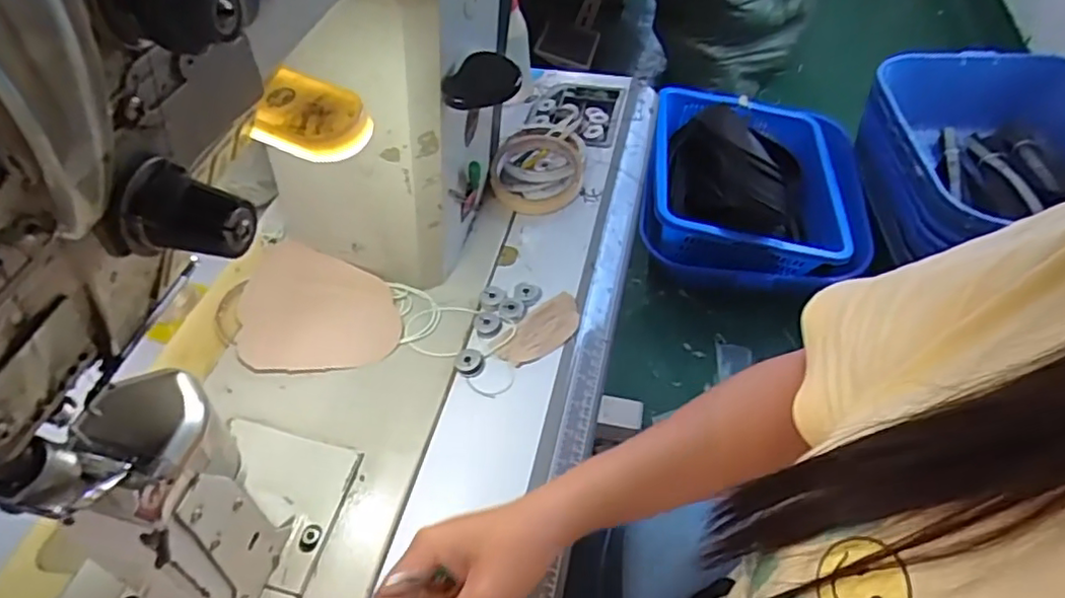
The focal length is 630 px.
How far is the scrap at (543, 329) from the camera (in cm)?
53.3
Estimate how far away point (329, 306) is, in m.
0.521
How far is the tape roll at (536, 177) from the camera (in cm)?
64.5
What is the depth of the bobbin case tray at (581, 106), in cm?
73.0
